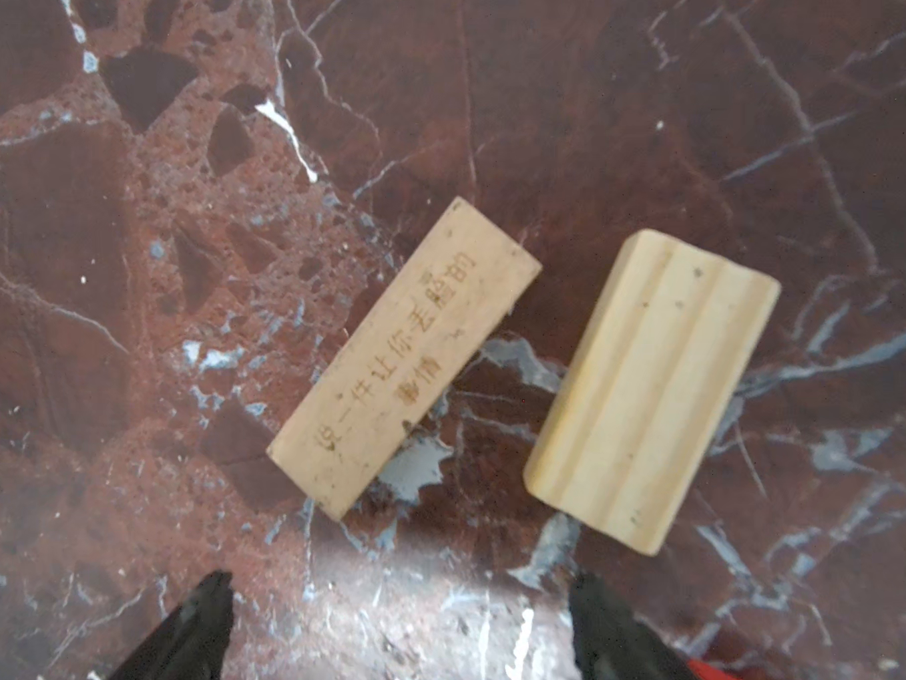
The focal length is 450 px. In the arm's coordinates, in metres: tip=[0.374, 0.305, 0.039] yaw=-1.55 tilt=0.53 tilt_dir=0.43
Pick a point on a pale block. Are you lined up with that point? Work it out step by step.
Pale block: pixel (682, 309)
Where the gripper would land: (414, 538)
Gap right in the image ~ 0.060 m
Gap up in the image ~ 0.056 m
Image right, in the arm's axes = (cos(yaw), sin(yaw)) = (cos(-1.55), sin(-1.55)) = (0.021, -1.000)
Image up, in the arm's axes = (-sin(yaw), cos(yaw)) = (1.000, 0.021)
Move = gap right * image right + gap up * image up = 0.060 * (0.021, -1.000) + 0.056 * (1.000, 0.021) = (0.057, -0.059) m
Goal = tip + move = (0.374, 0.305) + (0.057, -0.059) = (0.431, 0.246) m
Distance to move = sqrt(0.057**2 + (-0.059)**2) = 0.082 m
Lined up (within 0.02 m)? 0.082 >= 0.02, so no
